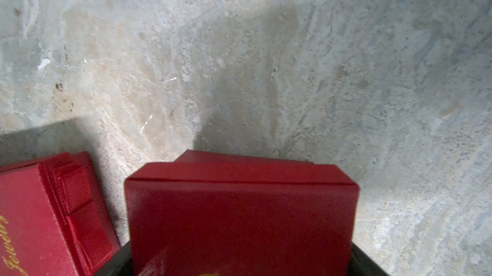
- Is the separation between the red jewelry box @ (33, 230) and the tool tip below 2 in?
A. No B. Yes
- A. No
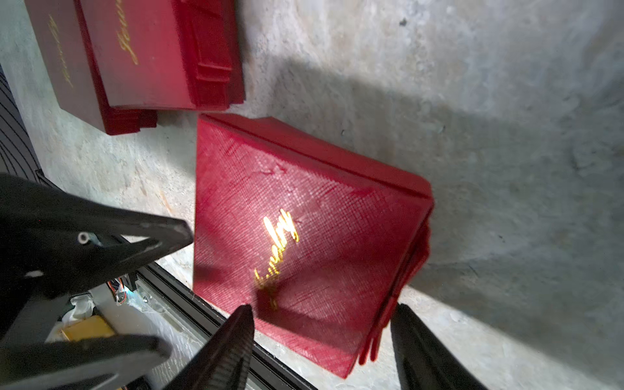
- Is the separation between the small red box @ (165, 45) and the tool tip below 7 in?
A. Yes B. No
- A. Yes
